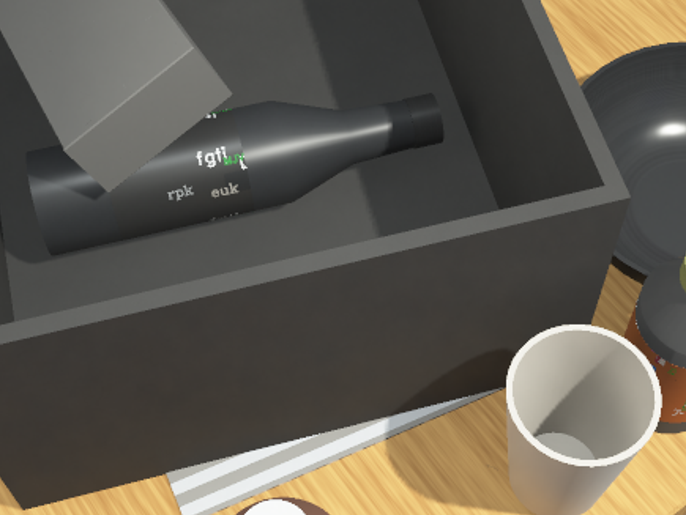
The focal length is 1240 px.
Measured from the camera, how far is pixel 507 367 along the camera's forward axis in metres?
0.65

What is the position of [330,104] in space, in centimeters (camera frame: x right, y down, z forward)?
(-0.8, -9.5, 76.6)

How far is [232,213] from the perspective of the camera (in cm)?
70.0

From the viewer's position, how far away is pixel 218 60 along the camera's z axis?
2.580 feet

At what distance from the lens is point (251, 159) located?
68.0cm

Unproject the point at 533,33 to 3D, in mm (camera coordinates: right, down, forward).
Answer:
(90, -106, 579)

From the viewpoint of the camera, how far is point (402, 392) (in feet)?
2.09

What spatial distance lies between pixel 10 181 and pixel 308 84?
0.19 metres

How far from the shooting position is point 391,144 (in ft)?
2.32

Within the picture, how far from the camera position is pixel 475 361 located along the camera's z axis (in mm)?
628

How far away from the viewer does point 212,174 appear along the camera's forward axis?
0.68 meters

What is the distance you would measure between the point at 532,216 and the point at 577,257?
0.163ft

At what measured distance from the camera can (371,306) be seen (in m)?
0.55

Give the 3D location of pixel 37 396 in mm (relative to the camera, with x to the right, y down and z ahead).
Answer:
(-132, 60, 541)
